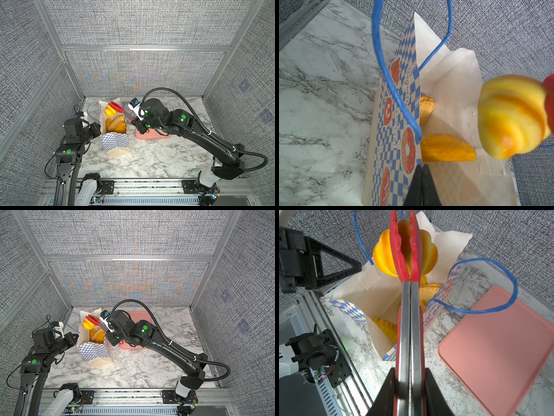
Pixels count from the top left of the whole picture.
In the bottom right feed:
sensor-to-pink tray at (x=501, y=352) distance: 422 mm.
depth at the point at (x=327, y=226): 407 mm.
measured depth of the point at (x=360, y=383): 392 mm.
front-most of the point at (x=293, y=358), the point at (x=512, y=339): The point at (x=293, y=358).
front-most of the point at (x=428, y=341), the point at (x=500, y=243): The point at (x=428, y=341).
